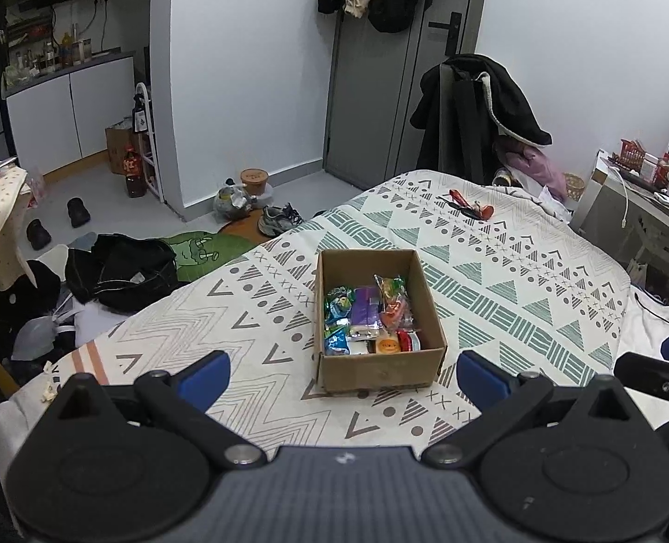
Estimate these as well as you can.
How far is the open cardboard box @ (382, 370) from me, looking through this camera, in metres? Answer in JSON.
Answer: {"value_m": 0.414}
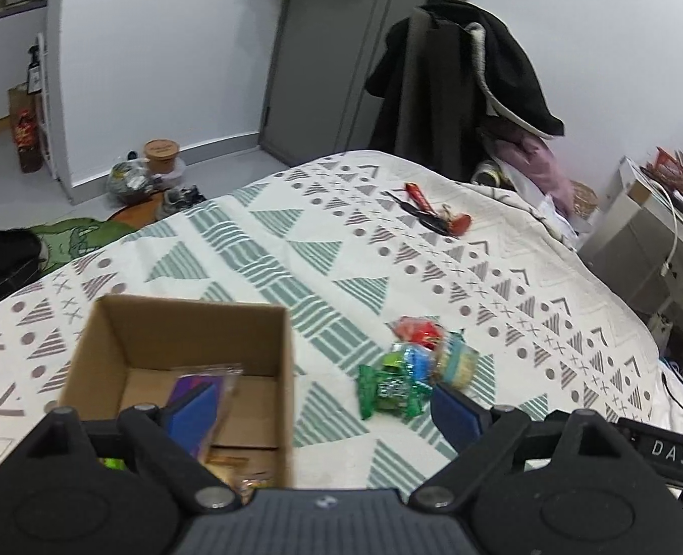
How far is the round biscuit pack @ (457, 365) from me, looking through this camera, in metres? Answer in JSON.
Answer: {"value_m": 0.356}
